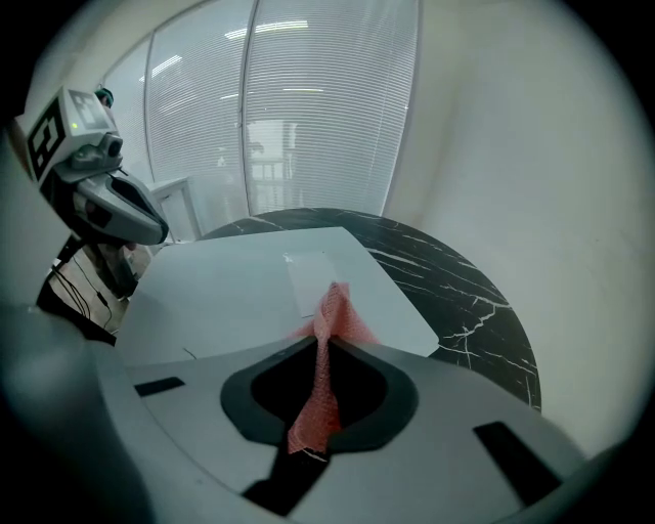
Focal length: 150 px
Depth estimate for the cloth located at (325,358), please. The cloth located at (325,358) sits about 3.8 inches away.
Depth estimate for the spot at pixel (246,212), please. The spot at pixel (246,212) sits about 46.6 inches away.
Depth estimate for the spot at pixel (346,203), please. The spot at pixel (346,203) sits about 44.4 inches away.
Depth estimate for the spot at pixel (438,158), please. The spot at pixel (438,158) sits about 32.0 inches away.
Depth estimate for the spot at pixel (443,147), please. The spot at pixel (443,147) sits about 29.7 inches away.
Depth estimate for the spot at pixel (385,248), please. The spot at pixel (385,248) sits about 14.4 inches away.
